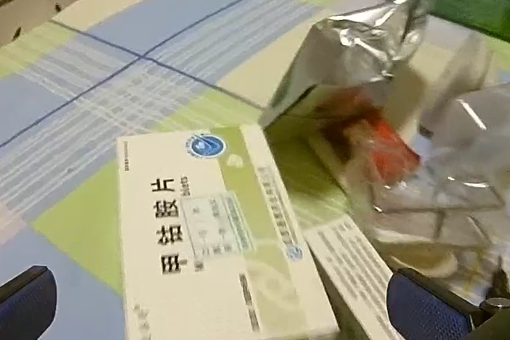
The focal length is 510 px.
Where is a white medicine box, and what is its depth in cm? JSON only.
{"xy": [216, 244], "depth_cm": 18.8}
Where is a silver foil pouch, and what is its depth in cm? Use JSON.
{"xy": [360, 46], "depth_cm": 31.3}
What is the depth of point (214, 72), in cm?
38.4
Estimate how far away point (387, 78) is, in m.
0.298
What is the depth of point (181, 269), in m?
0.179
